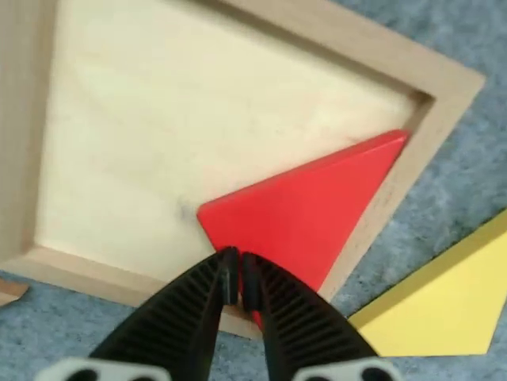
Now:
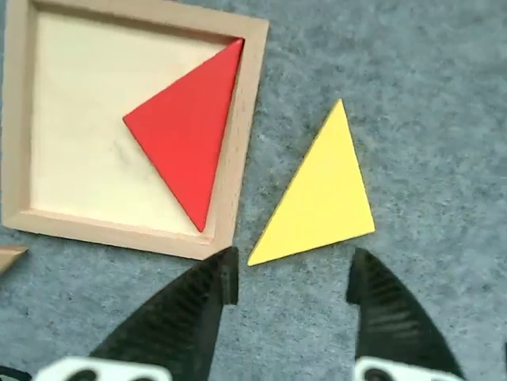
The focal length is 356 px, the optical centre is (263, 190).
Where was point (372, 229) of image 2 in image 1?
[484, 352]
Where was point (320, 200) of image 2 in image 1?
[438, 315]
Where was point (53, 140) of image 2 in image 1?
[76, 165]
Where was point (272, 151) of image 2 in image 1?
[395, 239]
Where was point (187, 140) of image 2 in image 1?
[291, 219]
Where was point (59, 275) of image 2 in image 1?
[66, 315]
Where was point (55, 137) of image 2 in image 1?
[80, 162]
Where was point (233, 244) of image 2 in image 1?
hidden
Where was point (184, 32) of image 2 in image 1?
[337, 55]
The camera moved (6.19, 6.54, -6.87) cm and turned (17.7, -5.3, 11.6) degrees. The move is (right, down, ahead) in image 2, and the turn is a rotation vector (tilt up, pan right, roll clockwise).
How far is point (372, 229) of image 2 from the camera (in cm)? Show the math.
Match in image 1: (484, 352)
Lens distortion: small
Corrected for the turn = (484, 352) rotated by (-17.7, 5.3, -11.6) degrees = (637, 460)
Shift in x = 637 - 372 = 265 px
Pixels from centre = 637 - 263 = 374 px
Depth = (focal length * move right - pixels from centre * move ahead) / shift = (356 * 6.19 - 374 * (-6.87)) / 265 = (2203.64 - (-2569.38)) / 265 = 4773.02 / 265 = 18.0 cm
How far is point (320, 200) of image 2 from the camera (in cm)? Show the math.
Match in image 1: (438, 315)
Lens distortion: small
Corrected for the turn = (438, 315) rotated by (-17.7, 5.3, -11.6) degrees = (555, 417)
Shift in x = 555 - 320 = 235 px
Pixels from centre = 555 - 263 = 292 px
Depth = (focal length * move right - pixels from centre * move ahead) / shift = (356 * 6.19 - 292 * (-6.87)) / 235 = (2203.64 - (-2006.04)) / 235 = 4209.68 / 235 = 17.9 cm
